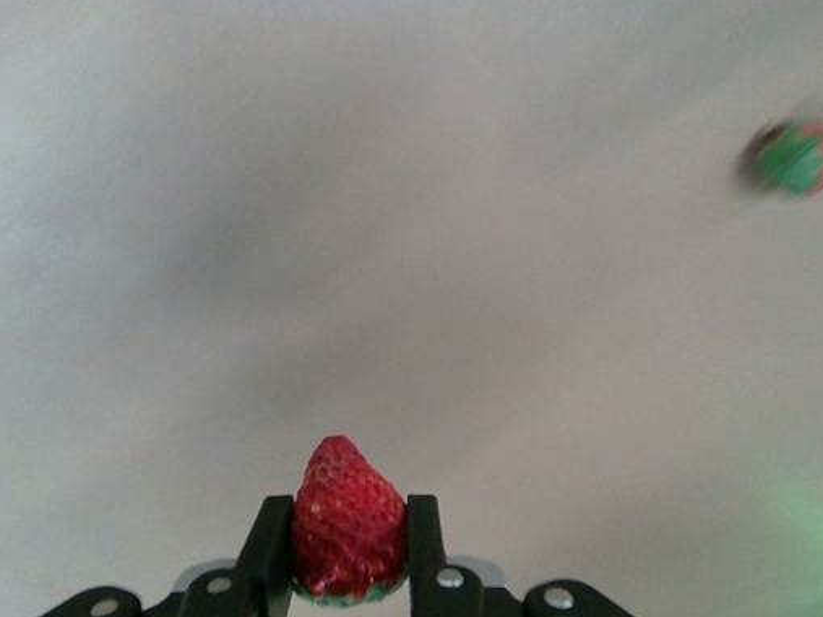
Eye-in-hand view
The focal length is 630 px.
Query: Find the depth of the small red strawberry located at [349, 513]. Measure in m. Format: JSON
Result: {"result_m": 0.140}
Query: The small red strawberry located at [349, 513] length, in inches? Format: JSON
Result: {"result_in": 1.5}
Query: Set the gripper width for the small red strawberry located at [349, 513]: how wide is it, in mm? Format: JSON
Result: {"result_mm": 26}
